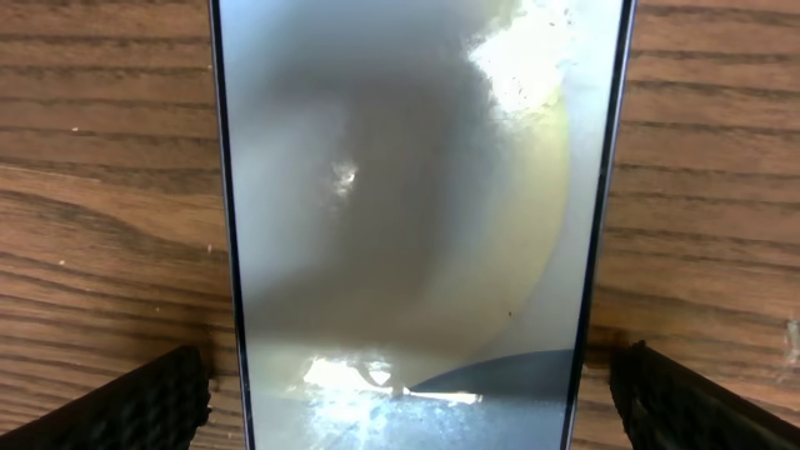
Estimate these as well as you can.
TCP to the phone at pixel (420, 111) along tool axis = 15 mm
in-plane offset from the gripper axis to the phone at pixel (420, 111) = 5 mm right and 56 mm up
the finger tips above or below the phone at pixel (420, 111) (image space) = below
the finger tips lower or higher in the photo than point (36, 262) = lower
